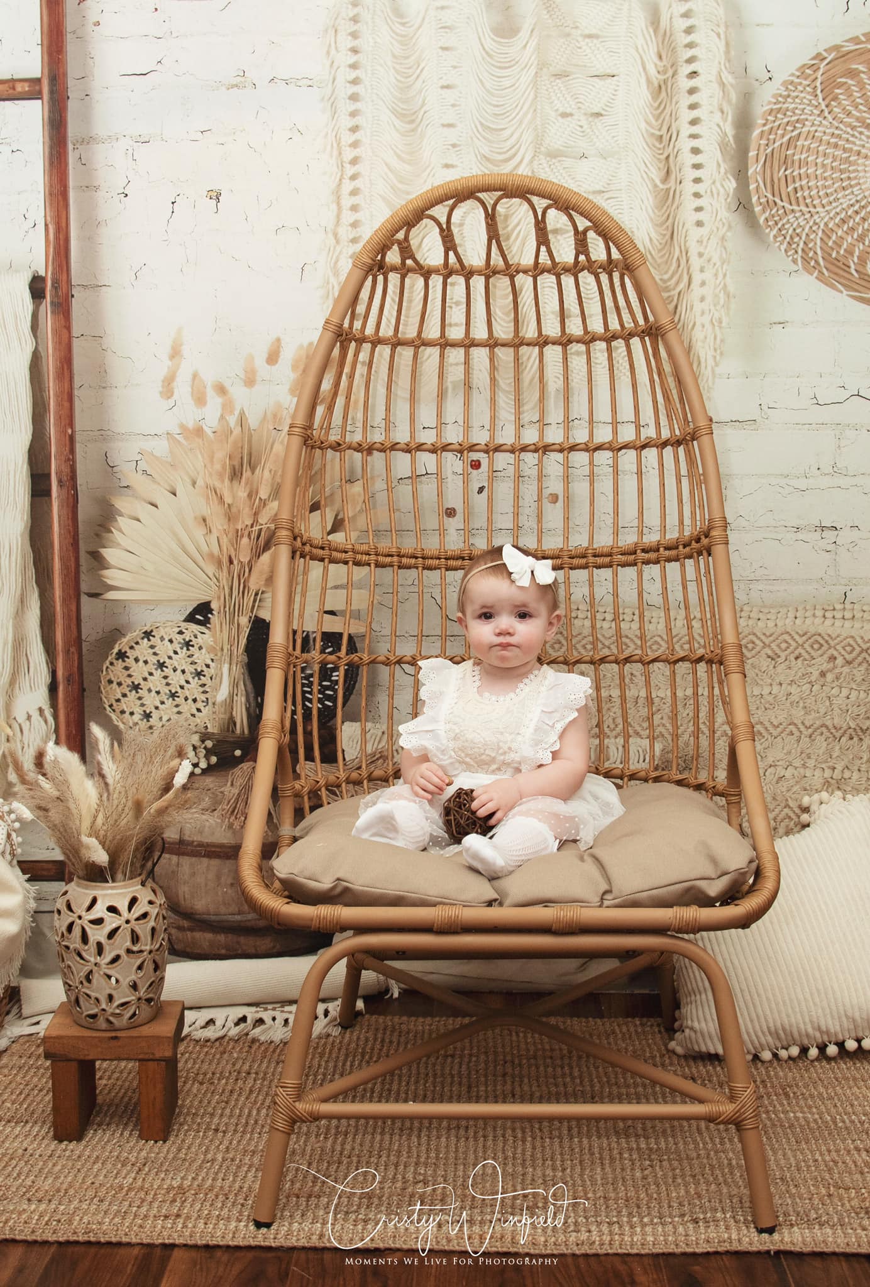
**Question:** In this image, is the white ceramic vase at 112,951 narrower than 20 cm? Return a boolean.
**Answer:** true

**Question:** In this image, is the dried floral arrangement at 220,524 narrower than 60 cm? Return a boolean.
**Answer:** true

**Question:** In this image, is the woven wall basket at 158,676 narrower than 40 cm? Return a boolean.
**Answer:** true

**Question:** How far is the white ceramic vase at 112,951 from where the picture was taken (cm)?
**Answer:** approx. 223.2 cm

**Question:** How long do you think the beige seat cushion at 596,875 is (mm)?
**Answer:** approx. 628 mm

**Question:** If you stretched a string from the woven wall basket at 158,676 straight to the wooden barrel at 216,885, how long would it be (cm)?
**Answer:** approx. 36.8 cm

